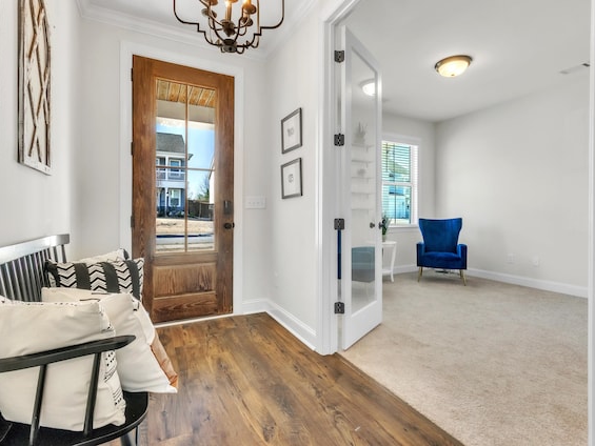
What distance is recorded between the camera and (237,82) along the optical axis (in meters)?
3.07

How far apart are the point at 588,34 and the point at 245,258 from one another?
3.88m

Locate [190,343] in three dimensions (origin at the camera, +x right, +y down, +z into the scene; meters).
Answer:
(-0.82, 0.92, 2.42)

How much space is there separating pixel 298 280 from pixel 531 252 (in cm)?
368

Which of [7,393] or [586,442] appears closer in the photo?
[7,393]

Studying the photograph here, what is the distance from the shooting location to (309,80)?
2.41 metres

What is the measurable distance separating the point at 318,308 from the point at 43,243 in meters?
1.60

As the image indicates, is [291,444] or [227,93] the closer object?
[291,444]

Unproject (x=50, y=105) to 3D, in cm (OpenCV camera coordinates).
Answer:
(-130, -62, 168)

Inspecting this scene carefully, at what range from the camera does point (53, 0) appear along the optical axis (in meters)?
1.74

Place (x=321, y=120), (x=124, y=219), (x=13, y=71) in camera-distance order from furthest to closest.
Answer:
(x=124, y=219), (x=321, y=120), (x=13, y=71)

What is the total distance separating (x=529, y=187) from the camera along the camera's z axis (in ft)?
14.3

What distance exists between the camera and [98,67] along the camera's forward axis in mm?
2569

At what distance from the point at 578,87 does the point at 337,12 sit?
11.9 feet

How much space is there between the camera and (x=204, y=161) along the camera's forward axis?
9.65ft

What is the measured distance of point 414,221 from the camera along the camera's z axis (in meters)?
5.59

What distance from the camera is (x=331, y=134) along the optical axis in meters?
2.20

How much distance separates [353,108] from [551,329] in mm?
2547

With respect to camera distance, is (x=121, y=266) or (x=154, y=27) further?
(x=154, y=27)

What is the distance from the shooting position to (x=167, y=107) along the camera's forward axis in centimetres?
281

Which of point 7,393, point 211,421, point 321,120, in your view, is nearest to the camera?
point 7,393

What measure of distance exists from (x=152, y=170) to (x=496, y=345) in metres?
3.12

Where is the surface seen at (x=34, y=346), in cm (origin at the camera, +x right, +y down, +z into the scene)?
(-64, 30, 78)
